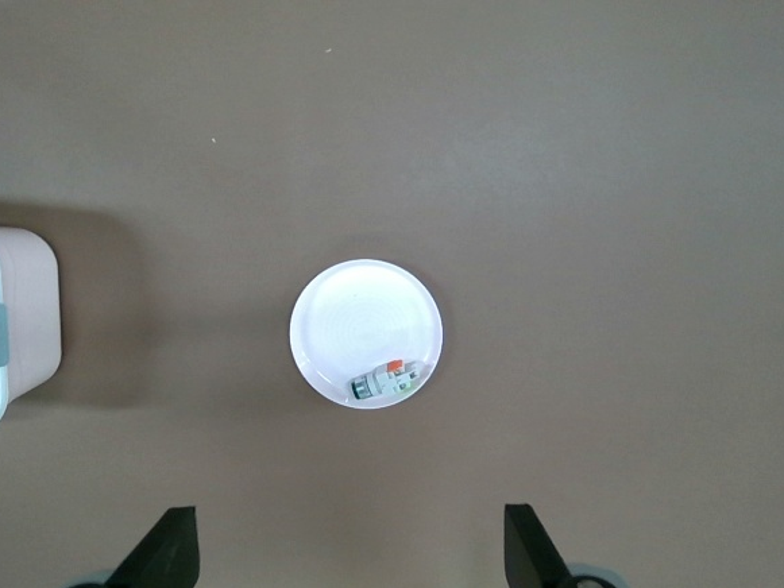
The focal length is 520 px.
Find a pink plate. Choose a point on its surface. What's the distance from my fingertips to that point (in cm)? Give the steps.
Where the fingertips would meet: at (350, 515), depth ≈ 16.4 cm
Pink plate: at (355, 317), depth ≈ 64.1 cm
Ahead = object depth - fingertip depth = 64.1 - 16.4 = 47.7 cm
Right of the fingertips ≈ -2.5 cm
Down from the fingertips ≈ -7.0 cm
Straight-line distance = √(ahead² + right² + down²) = √(47.7² + (-2.5)² + (-7.0)²) = 48.3 cm
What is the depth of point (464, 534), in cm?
69.6
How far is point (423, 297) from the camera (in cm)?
62.7
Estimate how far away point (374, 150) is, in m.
0.61
